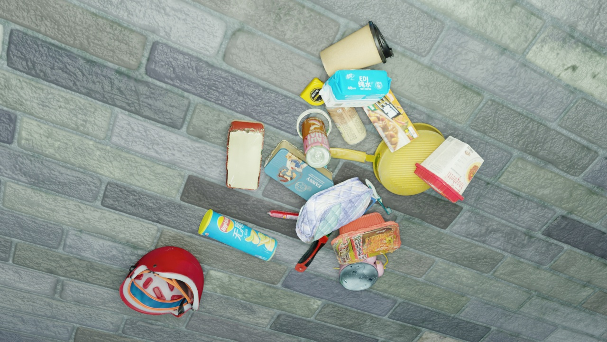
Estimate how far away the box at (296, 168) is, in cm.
109.9
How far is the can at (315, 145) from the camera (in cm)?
99.2
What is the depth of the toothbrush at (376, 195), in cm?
116.0
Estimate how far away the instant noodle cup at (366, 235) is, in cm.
120.2
